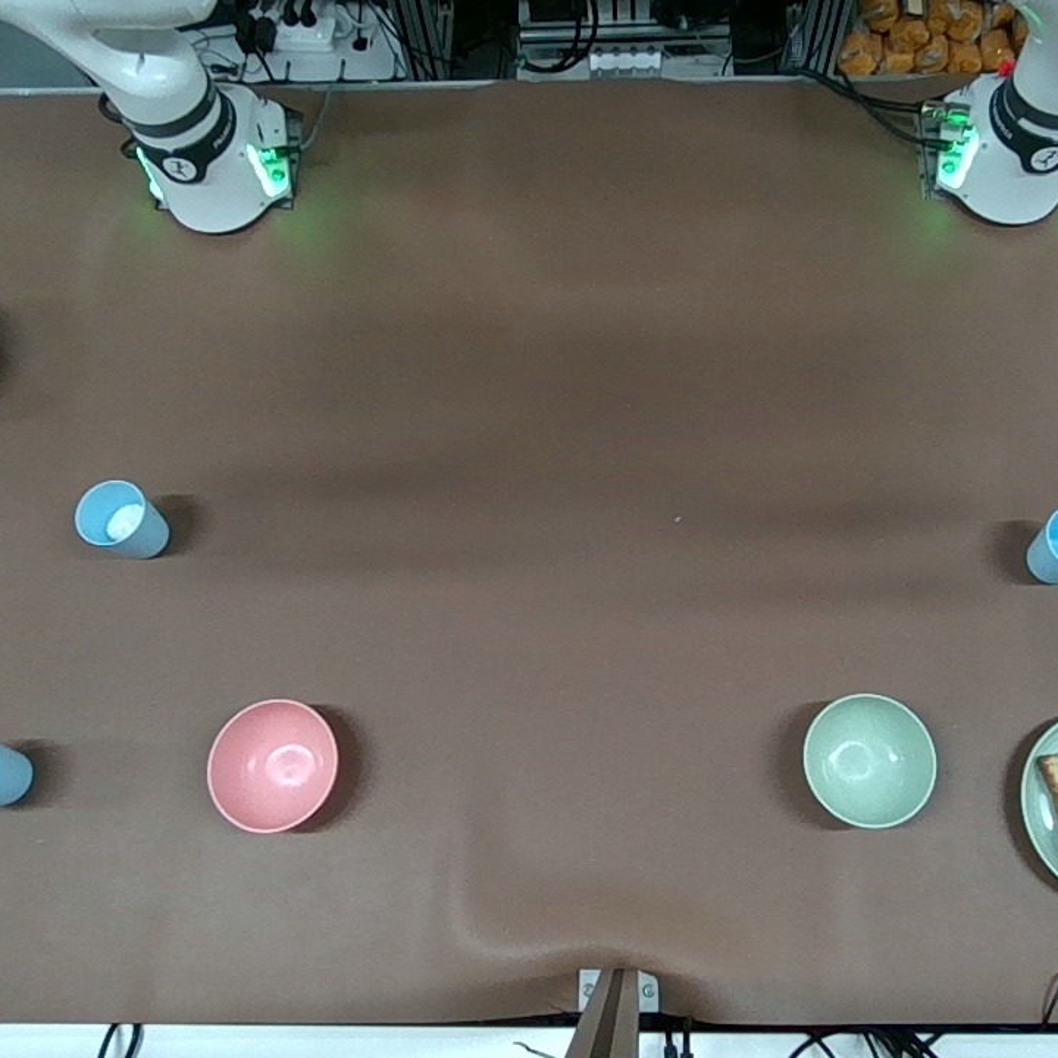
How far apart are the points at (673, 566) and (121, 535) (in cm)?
61.9
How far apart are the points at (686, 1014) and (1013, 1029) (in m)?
0.32
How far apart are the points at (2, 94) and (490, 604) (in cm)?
103.2
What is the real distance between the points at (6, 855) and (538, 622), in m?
0.60
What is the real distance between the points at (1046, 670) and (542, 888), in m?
0.59
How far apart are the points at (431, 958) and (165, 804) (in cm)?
33.1
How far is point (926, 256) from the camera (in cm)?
124.3
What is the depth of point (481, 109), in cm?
132.6
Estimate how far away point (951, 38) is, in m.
2.15
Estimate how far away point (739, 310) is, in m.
1.22
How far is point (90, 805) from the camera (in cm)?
103.1
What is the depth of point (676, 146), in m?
1.29
